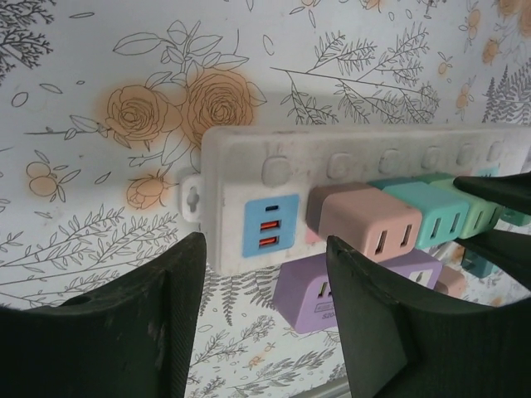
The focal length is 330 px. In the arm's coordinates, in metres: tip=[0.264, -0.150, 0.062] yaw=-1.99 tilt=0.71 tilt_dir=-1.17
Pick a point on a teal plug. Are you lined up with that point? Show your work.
Teal plug: at (431, 214)
Spot straight below the gripper: (243, 222)
Gap right in the picture: about 0.087 m
Gap up in the picture: about 0.002 m
Picture right, in the arm's axes = (cos(yaw), sin(yaw)) = (cos(-1.99), sin(-1.99)) = (-0.407, -0.913)
Picture up, in the arm's axes = (-sin(yaw), cos(yaw)) = (0.913, -0.407)
Move = gap right * picture right + gap up * picture up = 0.087 * (-0.407, -0.913) + 0.002 * (0.913, -0.407) = (-0.034, -0.080) m
Target = tip + move = (0.264, -0.150) + (-0.034, -0.080) = (0.230, -0.230) m
Length of the move = sqrt((-0.034)^2 + (-0.080)^2) = 0.087 m
Lined up (within 0.02 m)? 0.087 >= 0.02, so no
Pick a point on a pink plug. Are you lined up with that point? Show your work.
Pink plug: at (365, 224)
Spot straight below the gripper: (243, 222)
Gap right in the picture: about 0.041 m
Gap up in the picture: about 0.006 m
Picture right, in the arm's axes = (cos(yaw), sin(yaw)) = (cos(-1.99), sin(-1.99)) = (-0.407, -0.913)
Picture up, in the arm's axes = (-sin(yaw), cos(yaw)) = (0.913, -0.407)
Move = gap right * picture right + gap up * picture up = 0.041 * (-0.407, -0.913) + 0.006 * (0.913, -0.407) = (-0.011, -0.040) m
Target = tip + move = (0.264, -0.150) + (-0.011, -0.040) = (0.253, -0.190) m
Length of the move = sqrt((-0.011)^2 + (-0.040)^2) = 0.041 m
Lined up (within 0.02 m)? 0.041 >= 0.02, so no
